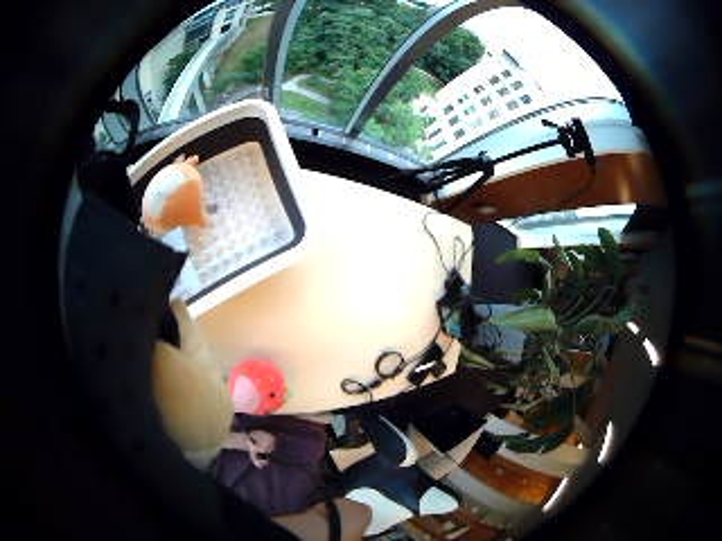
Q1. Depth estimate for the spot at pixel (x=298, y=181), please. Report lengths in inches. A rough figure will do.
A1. 9 inches

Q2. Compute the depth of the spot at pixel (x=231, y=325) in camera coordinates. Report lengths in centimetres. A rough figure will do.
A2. 28 centimetres

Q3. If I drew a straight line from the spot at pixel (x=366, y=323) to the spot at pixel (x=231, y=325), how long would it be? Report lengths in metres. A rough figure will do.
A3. 0.31 metres

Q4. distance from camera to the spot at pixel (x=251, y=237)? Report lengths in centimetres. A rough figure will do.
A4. 30 centimetres

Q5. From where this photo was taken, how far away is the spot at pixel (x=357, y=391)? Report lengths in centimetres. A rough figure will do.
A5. 38 centimetres

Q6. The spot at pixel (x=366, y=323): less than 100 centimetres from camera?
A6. yes

